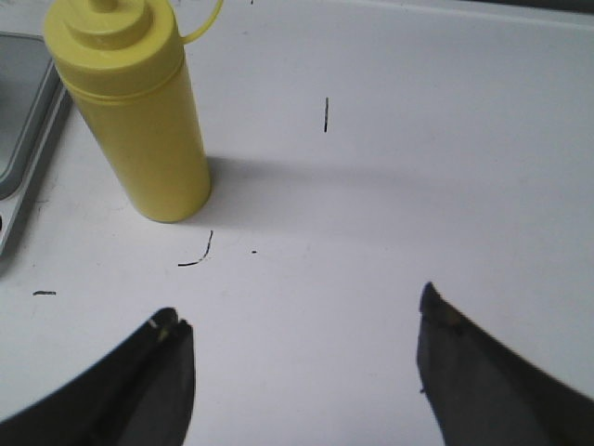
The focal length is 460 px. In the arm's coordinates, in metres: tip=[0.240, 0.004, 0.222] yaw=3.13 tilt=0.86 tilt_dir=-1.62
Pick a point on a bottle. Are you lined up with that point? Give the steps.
Bottle: at (116, 50)
Going straight down, the gripper lands at: (293, 416)
Offset right in the image ≈ -0.083 m
Offset up in the image ≈ 0.140 m
Image right, in the arm's axes = (cos(yaw), sin(yaw)) = (cos(3.13), sin(3.13)) = (-1.000, 0.012)
Image up, in the arm's axes = (-sin(yaw), cos(yaw)) = (-0.012, -1.000)
Move = offset right × image right + offset up × image up = -0.083 × (-1.000, 0.012) + 0.140 × (-0.012, -1.000) = (0.081, -0.141) m
New position = tip + move = (0.240, 0.004) + (0.081, -0.141) = (0.321, -0.137) m
Length of the move = √(0.081² + (-0.141)²) = 0.163 m
Lined up (within 0.02 m)? 0.163 ≥ 0.02, so no
